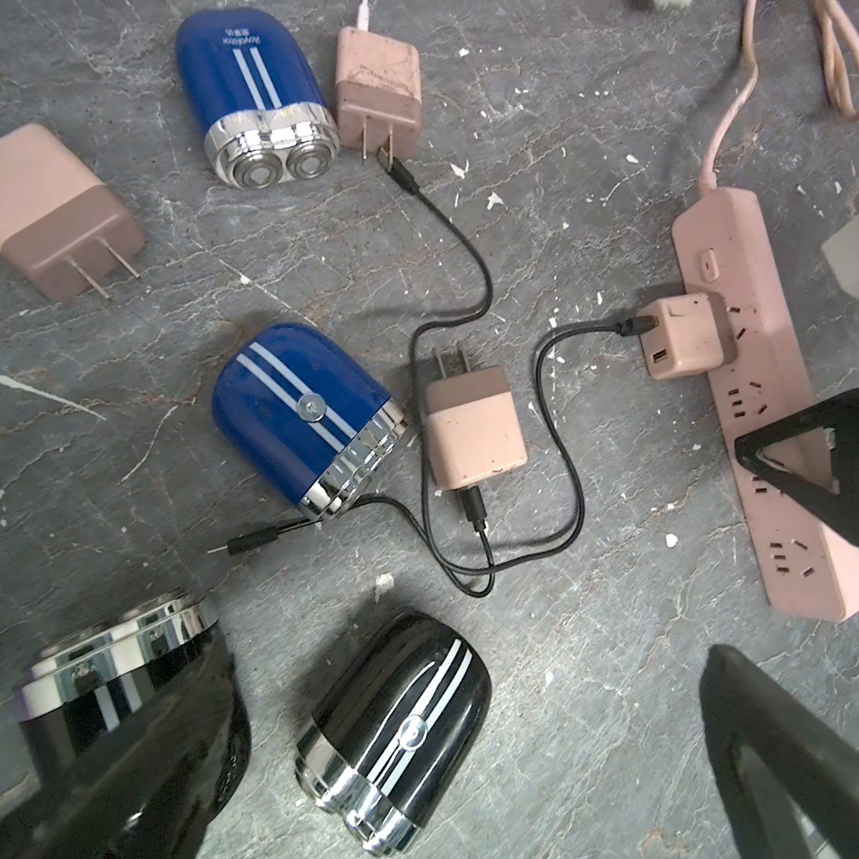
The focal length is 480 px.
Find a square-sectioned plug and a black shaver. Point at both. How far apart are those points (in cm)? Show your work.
Square-sectioned plug: at (691, 344), depth ~ 26.5 cm
Black shaver: at (385, 744), depth ~ 16.8 cm
Gap across the image ~ 20.9 cm
Depth gap = 26.5 - 16.8 = 9.7 cm
Total distance = sqrt(gap across the image**2 + depth gap**2) = sqrt(20.9**2 + 9.7**2) = 23.0 cm
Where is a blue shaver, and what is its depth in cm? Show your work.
Location: (270, 138)
Edge pixels: (195, 115), (314, 75)
Size in the image = sqrt((314 - 195)**2 + (115 - 75)**2) = 126 px
True size ~ 5.2 cm
Depth = focal length * true size / size in the image = 480 * 5.2 / 126 = 19.8 cm
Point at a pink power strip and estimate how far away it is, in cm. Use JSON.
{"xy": [762, 389], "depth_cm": 26.5}
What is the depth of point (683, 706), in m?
0.249
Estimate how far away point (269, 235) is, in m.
0.224
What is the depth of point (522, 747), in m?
0.217
